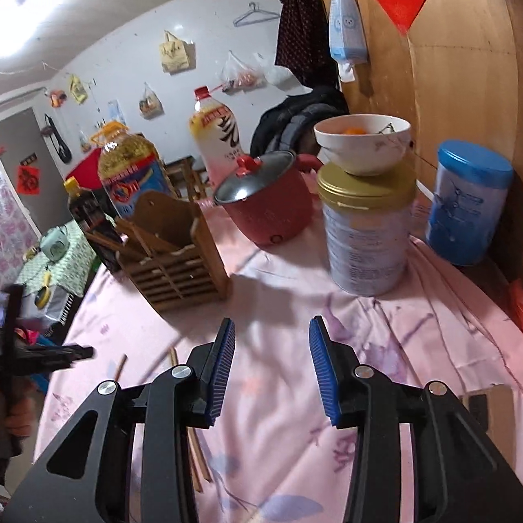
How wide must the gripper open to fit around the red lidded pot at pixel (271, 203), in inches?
5.8 in

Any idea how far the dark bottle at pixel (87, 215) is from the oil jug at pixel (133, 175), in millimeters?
145 mm

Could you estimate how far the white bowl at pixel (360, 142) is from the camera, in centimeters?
22.1 cm

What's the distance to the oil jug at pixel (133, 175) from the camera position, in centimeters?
49.5 cm

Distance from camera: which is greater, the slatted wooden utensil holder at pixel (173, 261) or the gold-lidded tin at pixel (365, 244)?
The slatted wooden utensil holder

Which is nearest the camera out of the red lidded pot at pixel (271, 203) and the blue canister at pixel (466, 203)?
The blue canister

